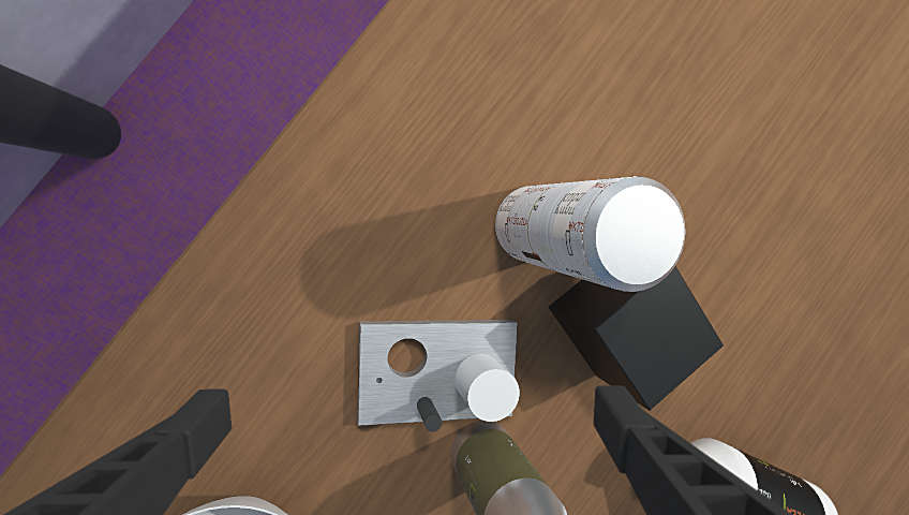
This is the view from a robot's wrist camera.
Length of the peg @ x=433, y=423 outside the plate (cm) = 3.0
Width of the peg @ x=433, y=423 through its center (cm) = 1.1
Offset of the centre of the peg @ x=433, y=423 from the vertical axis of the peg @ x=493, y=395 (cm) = 4.1
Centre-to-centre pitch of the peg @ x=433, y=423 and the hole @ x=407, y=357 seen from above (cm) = 3.5
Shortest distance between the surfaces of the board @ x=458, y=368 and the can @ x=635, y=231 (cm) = 4.3
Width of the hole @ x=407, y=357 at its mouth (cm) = 2.7
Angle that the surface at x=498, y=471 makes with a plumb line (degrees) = 0
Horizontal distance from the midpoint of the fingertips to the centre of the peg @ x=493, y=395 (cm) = 10.0
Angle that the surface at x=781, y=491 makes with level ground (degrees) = 41
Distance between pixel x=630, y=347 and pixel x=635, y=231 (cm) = 10.9
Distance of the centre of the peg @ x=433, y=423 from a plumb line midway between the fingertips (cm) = 8.8
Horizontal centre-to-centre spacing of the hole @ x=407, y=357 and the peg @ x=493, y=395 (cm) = 5.3
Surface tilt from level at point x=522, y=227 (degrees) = 90
